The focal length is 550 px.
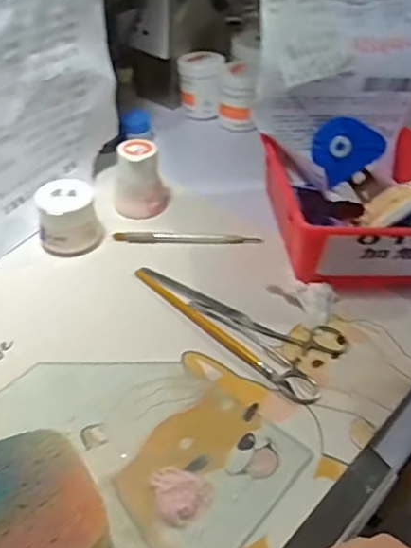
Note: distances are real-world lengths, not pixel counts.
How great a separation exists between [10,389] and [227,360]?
15.4 cm

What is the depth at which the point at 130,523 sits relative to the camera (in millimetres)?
306

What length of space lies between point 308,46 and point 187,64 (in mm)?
219

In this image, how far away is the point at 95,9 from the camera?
0.49 meters

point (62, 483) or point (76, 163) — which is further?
point (76, 163)

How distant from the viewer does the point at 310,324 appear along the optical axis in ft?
1.42

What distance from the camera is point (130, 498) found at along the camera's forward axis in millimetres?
318

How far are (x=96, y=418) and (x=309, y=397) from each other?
144mm

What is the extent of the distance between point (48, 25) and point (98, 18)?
0.06 metres

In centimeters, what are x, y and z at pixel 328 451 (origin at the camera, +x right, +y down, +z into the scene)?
(7.6, 11.1, 35.1)

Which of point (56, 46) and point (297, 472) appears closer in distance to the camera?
point (297, 472)

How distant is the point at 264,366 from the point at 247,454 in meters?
0.07

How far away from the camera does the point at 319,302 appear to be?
44.1cm

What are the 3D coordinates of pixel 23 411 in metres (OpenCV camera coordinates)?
(-0.120, 0.090, 0.355)

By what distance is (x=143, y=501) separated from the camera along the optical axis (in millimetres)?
317

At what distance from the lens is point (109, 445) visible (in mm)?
344

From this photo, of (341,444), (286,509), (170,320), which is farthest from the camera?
(170,320)

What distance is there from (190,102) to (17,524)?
1.782 ft

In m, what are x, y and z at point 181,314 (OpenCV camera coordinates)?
(-0.019, 0.032, 0.434)

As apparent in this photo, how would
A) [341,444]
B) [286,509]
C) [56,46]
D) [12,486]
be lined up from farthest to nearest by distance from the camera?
[56,46], [341,444], [286,509], [12,486]

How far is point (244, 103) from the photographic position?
660 mm

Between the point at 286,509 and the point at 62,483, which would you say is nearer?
the point at 62,483

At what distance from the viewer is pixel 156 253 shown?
0.49 metres
